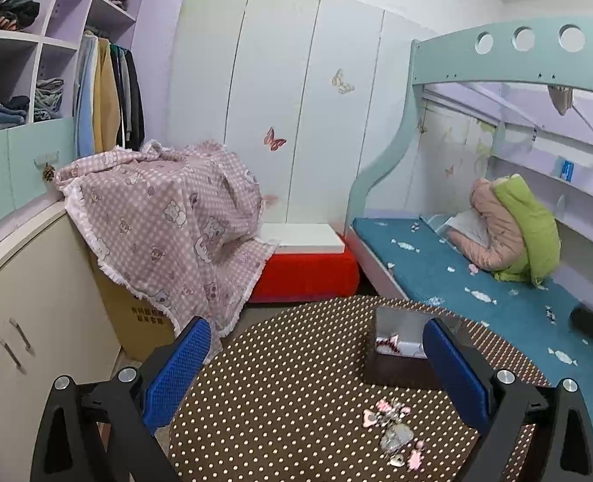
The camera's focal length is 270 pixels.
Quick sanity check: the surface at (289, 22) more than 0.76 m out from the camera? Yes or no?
Yes.
